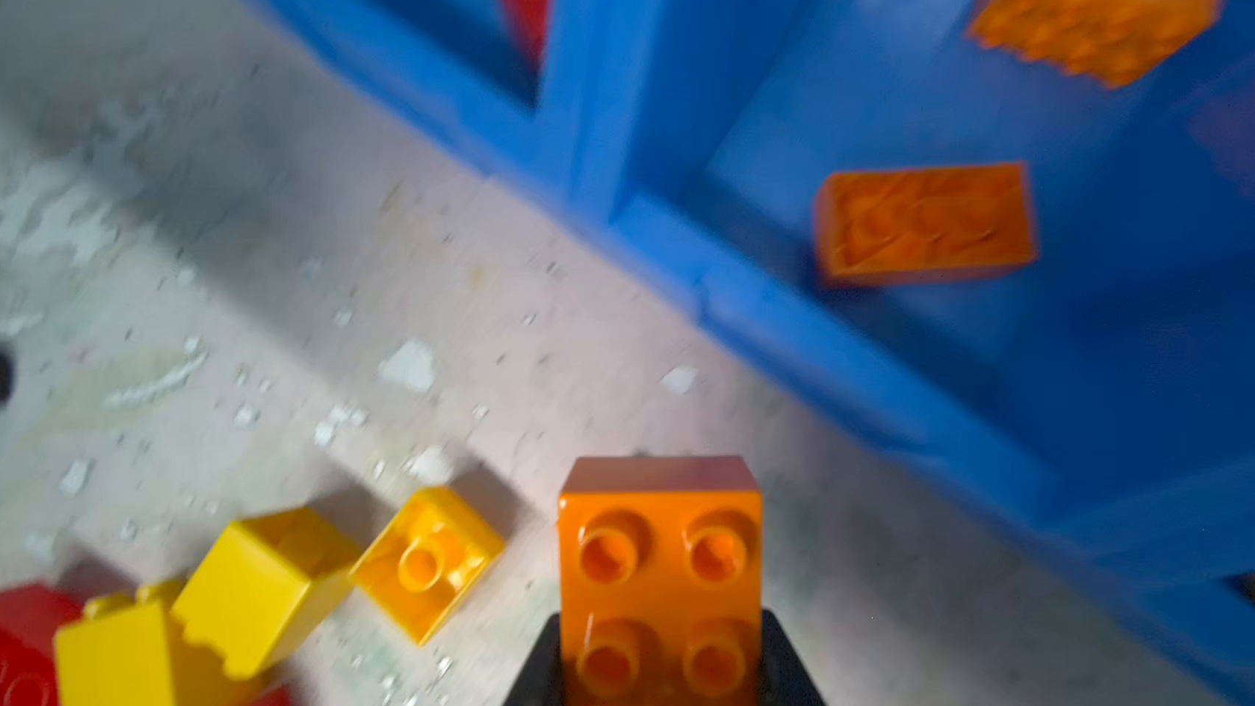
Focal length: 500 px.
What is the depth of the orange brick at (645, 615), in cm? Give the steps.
True size ≈ 3.2 cm
Edge pixels: (561, 615), (760, 615)
Size in the image = 760 − 561 = 199 px
Depth = focal length × true size / size in the image = 500 × 3.2 / 199 = 8.0 cm
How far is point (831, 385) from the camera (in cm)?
12.9
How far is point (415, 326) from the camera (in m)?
0.19
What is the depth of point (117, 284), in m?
0.19
